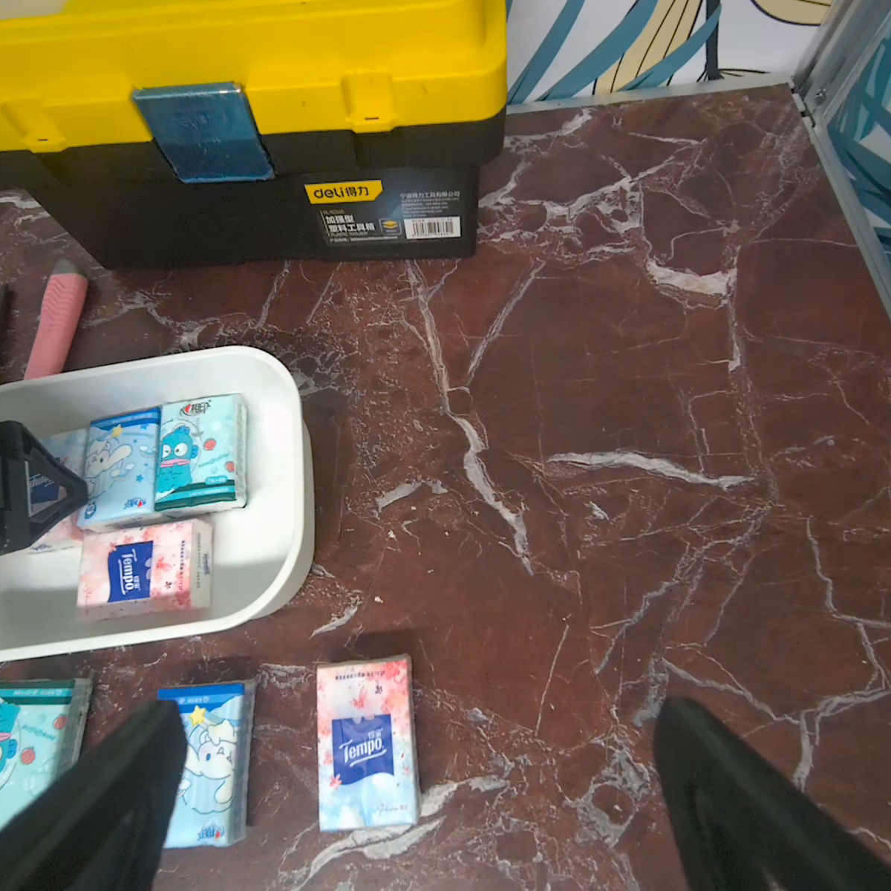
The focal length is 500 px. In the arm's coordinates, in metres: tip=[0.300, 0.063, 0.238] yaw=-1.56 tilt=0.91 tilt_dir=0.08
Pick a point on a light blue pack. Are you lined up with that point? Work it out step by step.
Light blue pack: pixel (217, 707)
Spot straight below the gripper: (451, 706)
Gap right in the image ≈ -0.133 m
Gap up in the image ≈ -0.002 m
Image right, in the arm's axes = (cos(yaw), sin(yaw)) = (cos(-1.56), sin(-1.56)) = (0.011, -1.000)
Image up, in the arm's axes = (-sin(yaw), cos(yaw)) = (1.000, 0.011)
Move = gap right × image right + gap up × image up = -0.133 × (0.011, -1.000) + (-0.002) × (1.000, 0.011) = (-0.003, 0.133) m
Target = tip + move = (0.300, 0.063) + (-0.003, 0.133) = (0.297, 0.196) m
Distance to move = √((-0.003)² + 0.133²) = 0.133 m
Lined up (within 0.02 m)? 0.133 ≥ 0.02, so no
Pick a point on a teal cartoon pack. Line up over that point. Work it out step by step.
Teal cartoon pack: pixel (203, 425)
Spot straight below the gripper: (451, 706)
Gap right in the image ≈ -0.167 m
Gap up in the image ≈ 0.161 m
Image right, in the arm's axes = (cos(yaw), sin(yaw)) = (cos(-1.56), sin(-1.56)) = (0.011, -1.000)
Image up, in the arm's axes = (-sin(yaw), cos(yaw)) = (1.000, 0.011)
Move = gap right × image right + gap up × image up = -0.167 × (0.011, -1.000) + 0.161 × (1.000, 0.011) = (0.159, 0.169) m
Target = tip + move = (0.300, 0.063) + (0.159, 0.169) = (0.459, 0.232) m
Distance to move = √(0.159² + 0.169²) = 0.232 m
Lined up before the move (within 0.02 m)? 0.232 ≥ 0.02, so no
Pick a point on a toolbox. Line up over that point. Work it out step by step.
Toolbox: pixel (208, 131)
Spot straight below the gripper: (451, 706)
Gap right in the image ≈ -0.136 m
Gap up in the image ≈ 0.287 m
Image right, in the arm's axes = (cos(yaw), sin(yaw)) = (cos(-1.56), sin(-1.56)) = (0.011, -1.000)
Image up, in the arm's axes = (-sin(yaw), cos(yaw)) = (1.000, 0.011)
Move = gap right × image right + gap up × image up = -0.136 × (0.011, -1.000) + 0.287 × (1.000, 0.011) = (0.286, 0.139) m
Target = tip + move = (0.300, 0.063) + (0.286, 0.139) = (0.586, 0.202) m
Distance to move = √(0.286² + 0.139²) = 0.318 m
Lined up before the move (within 0.02 m)? 0.318 ≥ 0.02, so no
